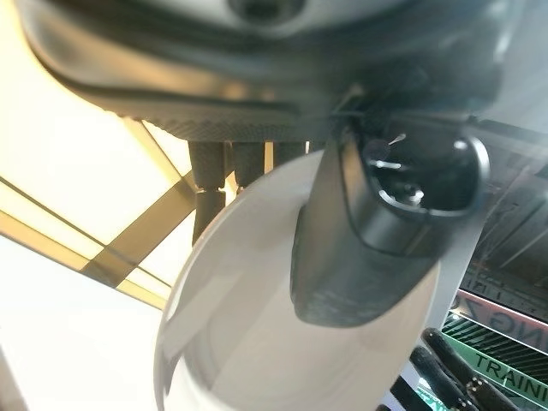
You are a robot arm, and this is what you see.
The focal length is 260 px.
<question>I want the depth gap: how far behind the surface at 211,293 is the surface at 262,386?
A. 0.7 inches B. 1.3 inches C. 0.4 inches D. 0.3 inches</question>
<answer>B. 1.3 inches</answer>
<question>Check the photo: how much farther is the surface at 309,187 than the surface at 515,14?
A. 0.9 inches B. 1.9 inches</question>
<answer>B. 1.9 inches</answer>
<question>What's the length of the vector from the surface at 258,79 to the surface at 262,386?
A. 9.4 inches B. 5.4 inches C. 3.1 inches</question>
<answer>B. 5.4 inches</answer>
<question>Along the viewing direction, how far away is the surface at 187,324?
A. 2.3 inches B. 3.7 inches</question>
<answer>B. 3.7 inches</answer>
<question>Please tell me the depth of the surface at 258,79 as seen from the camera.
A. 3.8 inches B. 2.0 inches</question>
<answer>B. 2.0 inches</answer>
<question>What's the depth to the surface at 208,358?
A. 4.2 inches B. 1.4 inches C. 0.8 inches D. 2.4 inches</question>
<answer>A. 4.2 inches</answer>
